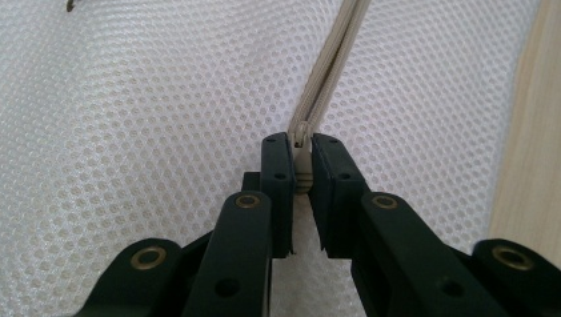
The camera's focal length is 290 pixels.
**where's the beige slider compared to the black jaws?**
it's between the tips of the two black jaws.

**Estimate depth: pixel (x=291, y=52). Reply in plain English.**
About 12.9cm from the camera.

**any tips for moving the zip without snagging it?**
pull slowly along the track, keeping the fabric flat

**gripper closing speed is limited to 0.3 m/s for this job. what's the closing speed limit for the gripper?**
the gripper's closing speed is limited to 0.3 m/s.

**what is distance of pixel (x=431, y=107) to the camera
Reply in plain English.**
About 12.9cm from the camera.

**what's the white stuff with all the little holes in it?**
it's a piece of white mesh fabric.

**please estimate depth for the zipper @ (x=331, y=67)
Reply in plain English.**
Roughly 12.8cm.

**How far is pixel (x=431, y=107) located from the zipper @ (x=331, y=67)? Reply in plain English.**
4.8cm or so.

